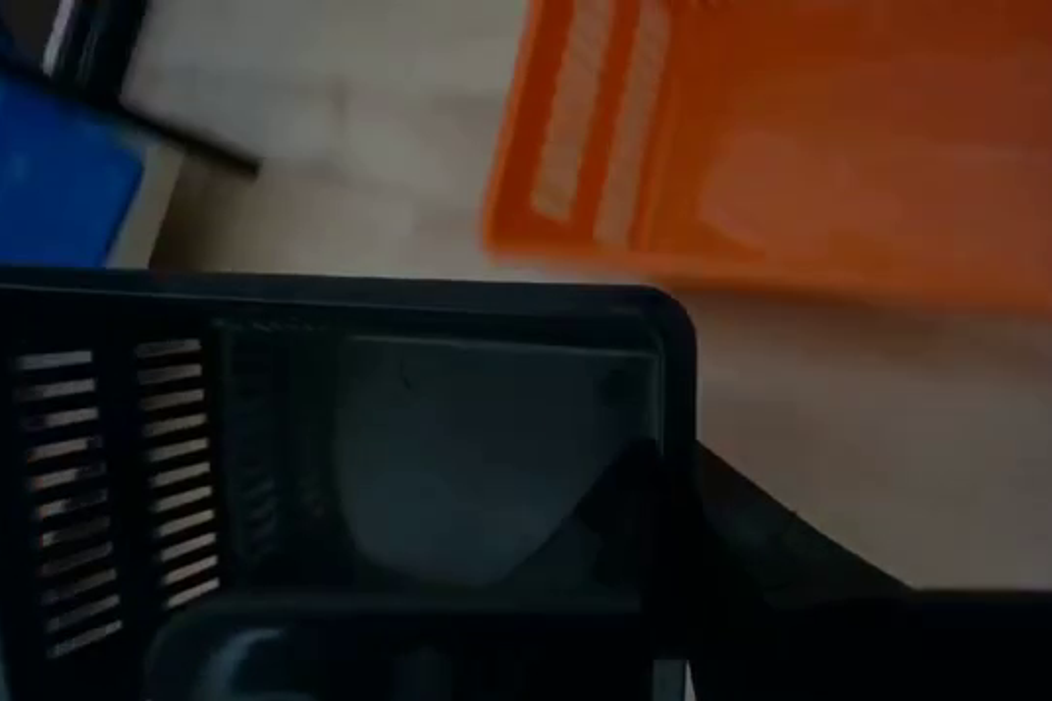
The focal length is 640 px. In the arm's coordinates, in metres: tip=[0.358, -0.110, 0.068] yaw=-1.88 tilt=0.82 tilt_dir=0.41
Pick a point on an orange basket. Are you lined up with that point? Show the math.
Orange basket: pixel (964, 154)
Spot straight below the gripper: (811, 483)
Gap right in the image ≈ 0.046 m
Gap up in the image ≈ 0.081 m
Image right, in the arm's axes = (cos(yaw), sin(yaw)) = (cos(-1.88), sin(-1.88)) = (-0.304, -0.953)
Image up, in the arm's axes = (-sin(yaw), cos(yaw)) = (0.953, -0.304)
Move = gap right * image right + gap up * image up = 0.046 * (-0.304, -0.953) + 0.081 * (0.953, -0.304) = (0.063, -0.068) m
Goal = tip + move = (0.358, -0.110) + (0.063, -0.068) = (0.421, -0.178) m
Distance to move = sqrt(0.063^2 + (-0.068)^2) = 0.093 m
Lined up (within 0.02 m)? 0.093 >= 0.02, so no
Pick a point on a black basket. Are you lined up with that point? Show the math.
Black basket: pixel (201, 434)
Spot straight below the gripper: (811, 483)
Gap right in the image ≈ -0.119 m
Gap up in the image ≈ 0.012 m
Image right, in the arm's axes = (cos(yaw), sin(yaw)) = (cos(-1.88), sin(-1.88)) = (-0.304, -0.953)
Image up, in the arm's axes = (-sin(yaw), cos(yaw)) = (0.953, -0.304)
Move = gap right * image right + gap up * image up = -0.119 * (-0.304, -0.953) + 0.012 * (0.953, -0.304) = (0.048, 0.110) m
Goal = tip + move = (0.358, -0.110) + (0.048, 0.110) = (0.406, 0.000) m
Distance to move = sqrt(0.048^2 + 0.110^2) = 0.120 m
Lined up (within 0.02 m)? 0.120 >= 0.02, so no
